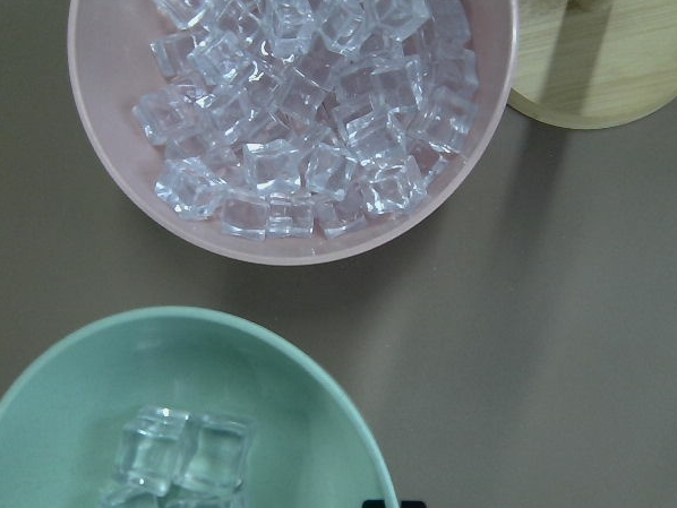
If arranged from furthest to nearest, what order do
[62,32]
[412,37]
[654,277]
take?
[62,32], [654,277], [412,37]

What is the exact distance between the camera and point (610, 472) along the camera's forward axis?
32.0cm

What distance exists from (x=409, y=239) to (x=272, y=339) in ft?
0.531

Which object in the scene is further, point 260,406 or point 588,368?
point 588,368

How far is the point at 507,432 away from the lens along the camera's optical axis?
32.5 centimetres

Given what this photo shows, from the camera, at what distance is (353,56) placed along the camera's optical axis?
27.0cm

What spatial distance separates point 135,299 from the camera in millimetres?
343

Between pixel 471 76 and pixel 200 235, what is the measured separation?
15.0 centimetres

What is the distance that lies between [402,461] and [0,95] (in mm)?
351

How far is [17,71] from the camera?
1.119 ft

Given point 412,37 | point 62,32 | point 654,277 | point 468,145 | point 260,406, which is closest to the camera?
point 260,406

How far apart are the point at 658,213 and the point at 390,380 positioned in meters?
0.191

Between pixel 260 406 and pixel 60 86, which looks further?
pixel 60 86

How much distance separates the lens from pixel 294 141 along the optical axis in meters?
0.274

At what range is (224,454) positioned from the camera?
18.8 centimetres

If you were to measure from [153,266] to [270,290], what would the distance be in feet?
0.255

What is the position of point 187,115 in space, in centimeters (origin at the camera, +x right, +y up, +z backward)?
(-7.9, 7.2, -27.5)

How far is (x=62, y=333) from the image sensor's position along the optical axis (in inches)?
13.73

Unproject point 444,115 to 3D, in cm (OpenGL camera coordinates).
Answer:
(5.1, 6.7, -25.1)

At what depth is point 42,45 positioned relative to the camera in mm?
338

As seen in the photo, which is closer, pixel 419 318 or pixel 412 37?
pixel 412 37

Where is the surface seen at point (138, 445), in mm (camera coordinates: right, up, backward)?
(-69, -66, -183)

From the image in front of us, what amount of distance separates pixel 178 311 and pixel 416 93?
0.161 metres
